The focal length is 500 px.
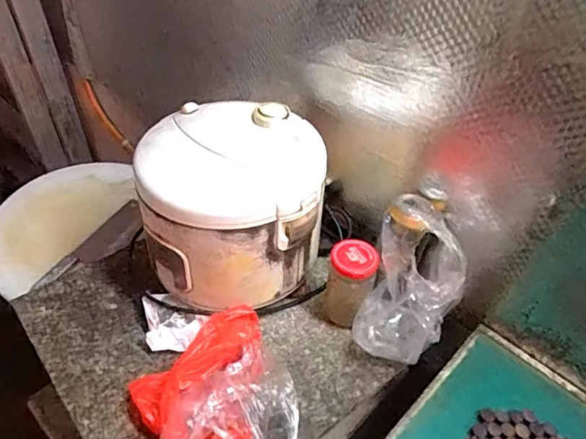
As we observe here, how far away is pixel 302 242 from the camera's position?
2.266ft

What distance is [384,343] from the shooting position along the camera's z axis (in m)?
0.673

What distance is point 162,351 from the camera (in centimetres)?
68.0

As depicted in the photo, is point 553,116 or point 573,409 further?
point 573,409

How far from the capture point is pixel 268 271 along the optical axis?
2.213 ft

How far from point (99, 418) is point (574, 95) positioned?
66.7 centimetres

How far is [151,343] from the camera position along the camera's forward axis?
678 millimetres

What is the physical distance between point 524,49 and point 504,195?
0.610 ft

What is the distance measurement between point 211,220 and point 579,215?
1.421ft

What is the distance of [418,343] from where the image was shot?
2.246ft

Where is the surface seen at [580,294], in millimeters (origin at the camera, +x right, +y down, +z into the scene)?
(365, 96, 633)

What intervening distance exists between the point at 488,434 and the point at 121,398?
1.511 ft

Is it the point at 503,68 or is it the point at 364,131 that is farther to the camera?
the point at 364,131

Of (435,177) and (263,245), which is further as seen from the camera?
(435,177)

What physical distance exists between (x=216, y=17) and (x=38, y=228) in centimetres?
53.0

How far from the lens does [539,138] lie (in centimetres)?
57.4

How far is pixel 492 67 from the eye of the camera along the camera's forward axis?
1.886 feet

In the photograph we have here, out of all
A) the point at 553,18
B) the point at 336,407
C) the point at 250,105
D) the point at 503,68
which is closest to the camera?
the point at 553,18

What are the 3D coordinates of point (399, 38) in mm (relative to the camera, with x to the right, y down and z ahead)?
(136, -231, 637)

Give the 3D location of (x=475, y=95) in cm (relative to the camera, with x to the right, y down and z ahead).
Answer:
(22.1, -15.0, 60.3)

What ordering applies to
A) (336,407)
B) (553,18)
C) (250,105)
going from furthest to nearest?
(250,105) > (336,407) > (553,18)

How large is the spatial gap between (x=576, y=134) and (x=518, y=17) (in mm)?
141

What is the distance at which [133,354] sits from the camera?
684 mm
